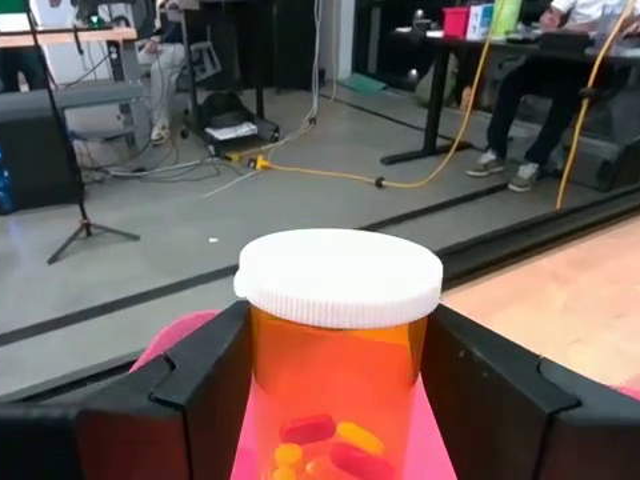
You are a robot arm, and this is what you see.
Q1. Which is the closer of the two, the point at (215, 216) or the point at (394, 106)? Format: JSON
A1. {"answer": "point at (215, 216)"}

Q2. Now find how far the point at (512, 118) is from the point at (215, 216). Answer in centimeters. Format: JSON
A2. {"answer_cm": 174}

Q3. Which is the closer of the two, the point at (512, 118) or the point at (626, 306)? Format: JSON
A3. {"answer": "point at (626, 306)"}

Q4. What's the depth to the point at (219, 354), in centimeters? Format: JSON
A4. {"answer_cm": 7}

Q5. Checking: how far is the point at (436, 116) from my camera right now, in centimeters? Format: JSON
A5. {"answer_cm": 279}

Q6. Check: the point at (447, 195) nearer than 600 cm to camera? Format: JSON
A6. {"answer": true}

